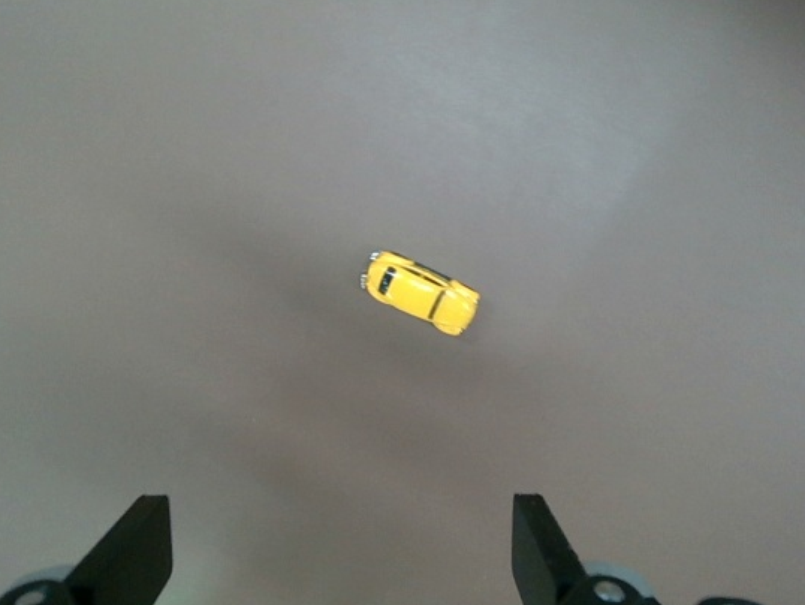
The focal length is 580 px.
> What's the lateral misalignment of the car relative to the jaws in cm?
right 2.2 cm
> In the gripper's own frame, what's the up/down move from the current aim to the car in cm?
up 3.7 cm
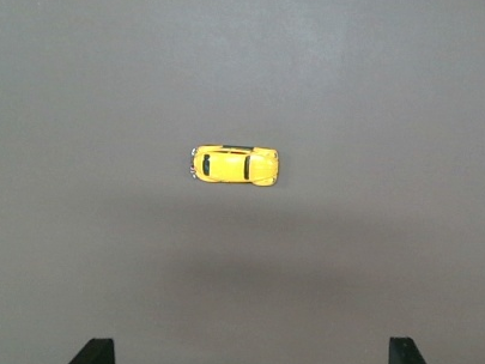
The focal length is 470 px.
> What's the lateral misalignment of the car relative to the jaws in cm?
left 7.1 cm
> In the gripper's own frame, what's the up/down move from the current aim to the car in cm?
up 3.7 cm
